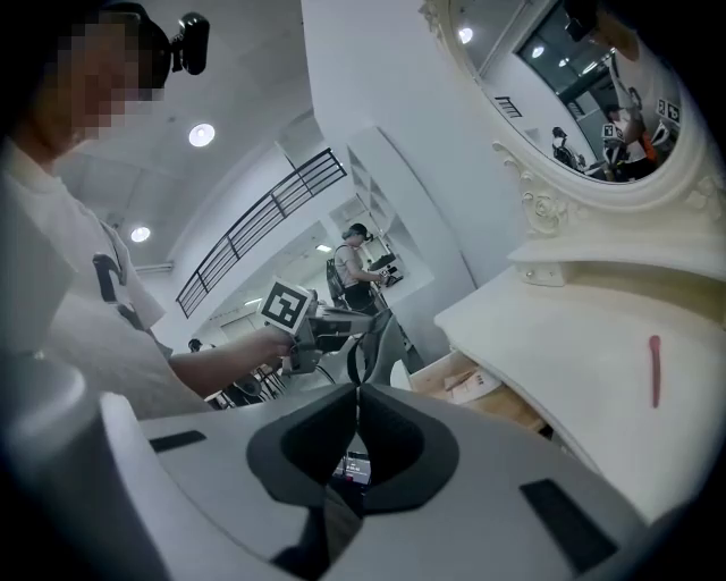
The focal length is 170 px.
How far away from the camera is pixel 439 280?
1.095 m

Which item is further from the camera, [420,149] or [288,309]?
[420,149]

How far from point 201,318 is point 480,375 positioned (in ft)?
18.892

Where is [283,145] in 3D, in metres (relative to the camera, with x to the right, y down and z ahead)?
(-1.766, -3.550, 2.985)

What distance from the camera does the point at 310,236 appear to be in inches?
140.16

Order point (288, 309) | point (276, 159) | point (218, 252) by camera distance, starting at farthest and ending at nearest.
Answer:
point (218, 252) → point (276, 159) → point (288, 309)

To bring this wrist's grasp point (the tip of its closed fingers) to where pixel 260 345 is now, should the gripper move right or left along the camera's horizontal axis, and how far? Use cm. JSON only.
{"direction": "left", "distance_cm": 15.8}

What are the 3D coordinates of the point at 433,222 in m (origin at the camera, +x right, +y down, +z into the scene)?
(0.489, -0.496, 1.013)

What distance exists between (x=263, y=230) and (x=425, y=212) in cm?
353.7

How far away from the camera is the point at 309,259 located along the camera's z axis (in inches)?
173.54

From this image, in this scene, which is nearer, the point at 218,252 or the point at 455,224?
the point at 455,224

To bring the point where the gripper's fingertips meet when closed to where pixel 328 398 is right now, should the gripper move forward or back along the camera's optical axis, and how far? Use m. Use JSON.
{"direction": "back", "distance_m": 0.025}

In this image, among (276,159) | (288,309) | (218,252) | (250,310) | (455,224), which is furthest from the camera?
(250,310)

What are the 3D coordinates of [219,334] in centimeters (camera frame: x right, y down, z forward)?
(-424.2, 107.9, 429.4)

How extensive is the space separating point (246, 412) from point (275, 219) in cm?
403.8

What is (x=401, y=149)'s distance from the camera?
89.5 centimetres

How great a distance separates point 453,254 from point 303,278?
164.74 inches

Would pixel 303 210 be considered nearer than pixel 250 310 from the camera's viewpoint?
Yes

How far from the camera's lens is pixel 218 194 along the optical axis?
309.2cm

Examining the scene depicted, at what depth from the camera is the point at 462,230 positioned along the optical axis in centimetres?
88.9

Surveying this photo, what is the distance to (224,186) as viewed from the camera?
3053 mm

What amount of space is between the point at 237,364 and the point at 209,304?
5019mm

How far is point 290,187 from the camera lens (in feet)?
10.286

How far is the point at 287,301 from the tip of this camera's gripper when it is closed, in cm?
16.7

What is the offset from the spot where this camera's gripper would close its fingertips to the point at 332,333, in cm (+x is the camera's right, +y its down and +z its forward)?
(-3.6, 0.3, 16.8)

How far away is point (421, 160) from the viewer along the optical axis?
807 mm

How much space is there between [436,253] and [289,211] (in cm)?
331.6
